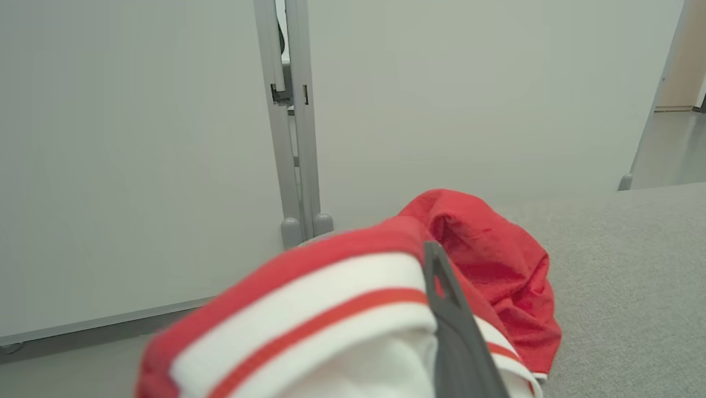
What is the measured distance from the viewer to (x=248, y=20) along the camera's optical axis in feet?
2.068

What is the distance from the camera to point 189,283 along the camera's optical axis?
77.9cm

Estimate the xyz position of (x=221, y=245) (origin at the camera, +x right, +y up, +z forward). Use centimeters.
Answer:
(-26.1, -9.6, 76.6)

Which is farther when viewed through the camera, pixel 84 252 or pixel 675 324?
pixel 84 252

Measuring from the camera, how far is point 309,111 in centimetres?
70.8

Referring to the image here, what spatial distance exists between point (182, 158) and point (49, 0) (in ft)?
0.908

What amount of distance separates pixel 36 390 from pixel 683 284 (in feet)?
3.361

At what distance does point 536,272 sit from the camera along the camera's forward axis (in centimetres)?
28.0

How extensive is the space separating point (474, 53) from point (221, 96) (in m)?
0.496

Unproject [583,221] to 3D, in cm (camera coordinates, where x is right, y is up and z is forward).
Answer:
(31.4, -3.1, 45.9)

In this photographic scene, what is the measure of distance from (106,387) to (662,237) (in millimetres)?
939

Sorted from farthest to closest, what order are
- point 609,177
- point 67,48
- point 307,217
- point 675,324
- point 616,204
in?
point 609,177, point 307,217, point 67,48, point 616,204, point 675,324

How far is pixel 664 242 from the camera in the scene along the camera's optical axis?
0.402m

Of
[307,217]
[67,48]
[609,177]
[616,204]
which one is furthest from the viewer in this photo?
[609,177]

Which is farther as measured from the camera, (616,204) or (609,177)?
(609,177)

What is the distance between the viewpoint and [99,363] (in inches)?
29.22

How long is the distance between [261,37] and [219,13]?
0.224 feet

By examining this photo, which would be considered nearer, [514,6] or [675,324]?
[675,324]

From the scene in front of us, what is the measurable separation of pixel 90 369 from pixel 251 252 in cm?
36.9

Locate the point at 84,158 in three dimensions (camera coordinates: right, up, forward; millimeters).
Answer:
(-435, 65, 646)

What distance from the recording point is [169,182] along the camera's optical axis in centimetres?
69.5

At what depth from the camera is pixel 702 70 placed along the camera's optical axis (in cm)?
268.8

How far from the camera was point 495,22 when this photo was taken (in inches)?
28.63
